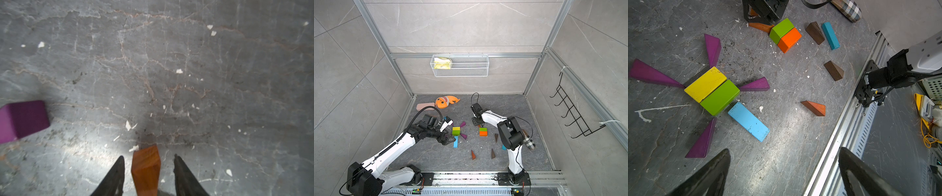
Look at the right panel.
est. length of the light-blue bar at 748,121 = 8.5 cm
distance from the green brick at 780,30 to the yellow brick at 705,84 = 20.1 cm
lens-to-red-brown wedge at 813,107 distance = 27.4 cm
